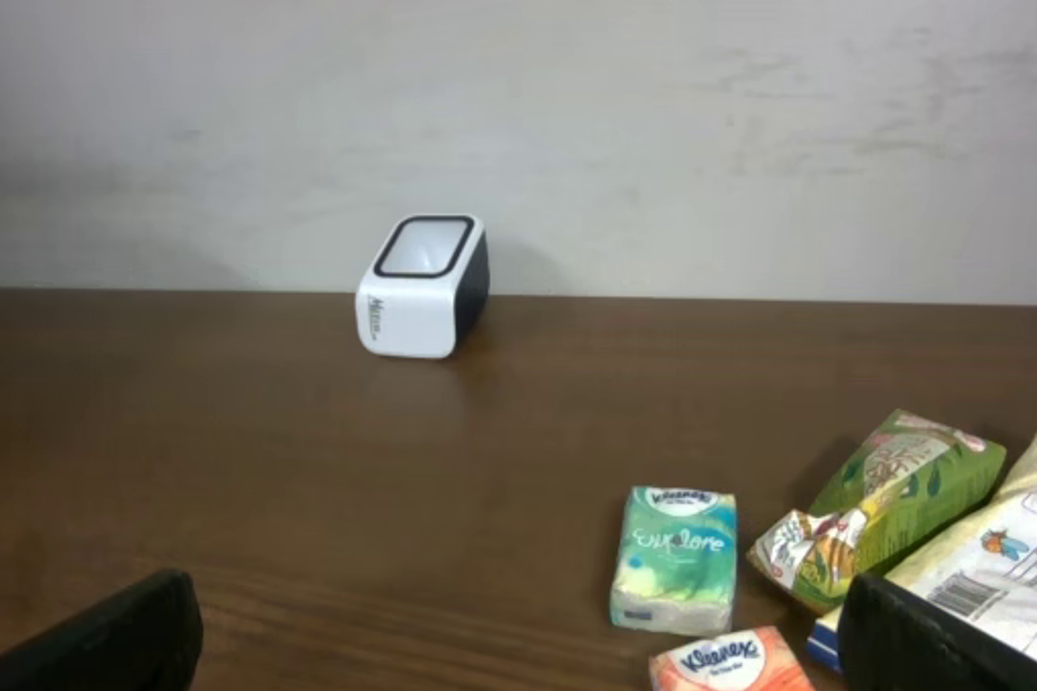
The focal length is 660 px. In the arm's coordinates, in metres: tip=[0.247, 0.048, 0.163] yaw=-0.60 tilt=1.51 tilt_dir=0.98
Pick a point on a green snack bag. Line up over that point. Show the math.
Green snack bag: pixel (913, 478)
Going straight down, the gripper lands: below the image
Error right in the image: about 0.163 m
Error up in the image: about 0.165 m
Image right, in the arm's axes = (cos(yaw), sin(yaw)) = (cos(-0.60), sin(-0.60)) = (0.825, -0.565)
Image up, in the arm's axes = (-sin(yaw), cos(yaw)) = (0.565, 0.825)
Move = error right * image right + error up * image up = 0.163 * (0.825, -0.565) + 0.165 * (0.565, 0.825) = (0.228, 0.044) m
New position = tip + move = (0.247, 0.048) + (0.228, 0.044) = (0.475, 0.092) m
Length of the move = sqrt(0.228^2 + 0.044^2) = 0.232 m
Already lined up (within 0.02 m)? 0.232 >= 0.02, so no
